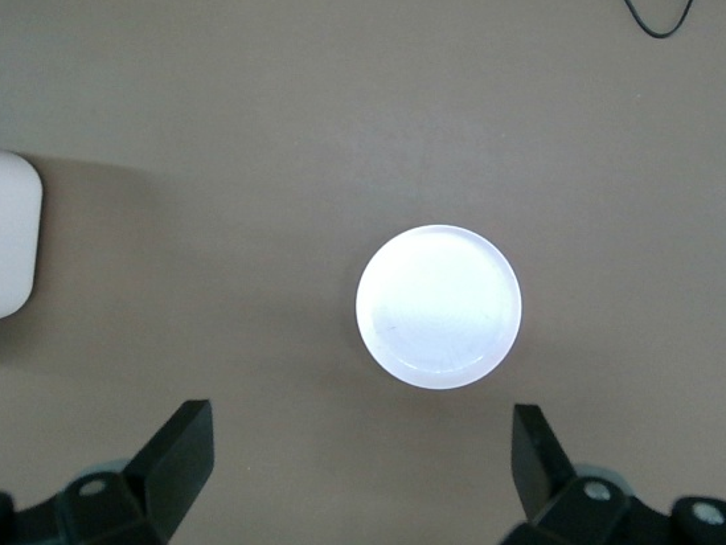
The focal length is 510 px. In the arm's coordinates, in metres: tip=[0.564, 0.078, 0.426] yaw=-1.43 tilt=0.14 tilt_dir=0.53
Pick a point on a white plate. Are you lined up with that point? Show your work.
White plate: pixel (438, 294)
Spot straight below the gripper: (409, 288)
Offset right in the image ≈ 0.033 m
Offset up in the image ≈ -0.008 m
Image right, in the arm's axes = (cos(yaw), sin(yaw)) = (cos(-1.43), sin(-1.43)) = (0.140, -0.990)
Image up, in the arm's axes = (-sin(yaw), cos(yaw)) = (0.990, 0.140)
Move = offset right × image right + offset up × image up = 0.033 × (0.140, -0.990) + (-0.008) × (0.990, 0.140) = (-0.003, -0.034) m
Goal = tip + move = (0.564, 0.078) + (-0.003, -0.034) = (0.561, 0.044) m
Length of the move = √((-0.003)² + (-0.034)²) = 0.034 m
Lined up (within 0.02 m)? 0.034 ≥ 0.02, so no
